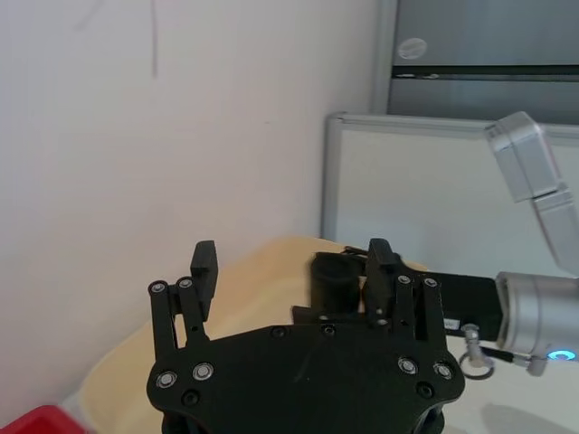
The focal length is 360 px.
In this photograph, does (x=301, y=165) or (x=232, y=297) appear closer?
(x=232, y=297)

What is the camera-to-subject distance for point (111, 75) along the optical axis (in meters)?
0.336

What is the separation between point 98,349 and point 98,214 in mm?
157

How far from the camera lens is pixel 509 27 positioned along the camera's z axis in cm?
89.0

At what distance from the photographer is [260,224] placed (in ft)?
2.073

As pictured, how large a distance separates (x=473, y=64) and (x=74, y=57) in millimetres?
977

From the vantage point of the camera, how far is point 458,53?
3.138ft

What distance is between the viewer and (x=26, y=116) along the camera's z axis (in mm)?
287

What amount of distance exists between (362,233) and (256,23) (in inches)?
17.88

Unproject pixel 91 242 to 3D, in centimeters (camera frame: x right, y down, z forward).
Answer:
(-20.4, 2.5, 36.7)

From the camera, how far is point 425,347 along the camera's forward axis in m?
0.111

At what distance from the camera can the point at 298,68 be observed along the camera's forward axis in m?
0.601

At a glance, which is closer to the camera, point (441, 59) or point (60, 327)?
point (60, 327)

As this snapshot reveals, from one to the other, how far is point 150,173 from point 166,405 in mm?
351

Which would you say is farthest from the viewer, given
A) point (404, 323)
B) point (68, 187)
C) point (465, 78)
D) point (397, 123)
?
point (465, 78)

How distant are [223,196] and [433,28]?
823 millimetres

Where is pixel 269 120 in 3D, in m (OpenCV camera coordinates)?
(-0.031, -0.157, 0.571)

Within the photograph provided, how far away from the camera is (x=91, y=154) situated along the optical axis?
0.343 meters

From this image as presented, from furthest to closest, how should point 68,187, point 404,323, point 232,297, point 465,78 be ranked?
point 465,78 → point 232,297 → point 68,187 → point 404,323

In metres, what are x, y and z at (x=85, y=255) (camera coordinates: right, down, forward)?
(-0.209, 0.038, 0.364)

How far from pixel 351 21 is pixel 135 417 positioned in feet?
2.504

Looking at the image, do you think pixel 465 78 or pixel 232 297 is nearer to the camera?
pixel 232 297

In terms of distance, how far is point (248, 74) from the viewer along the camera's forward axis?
0.499 m
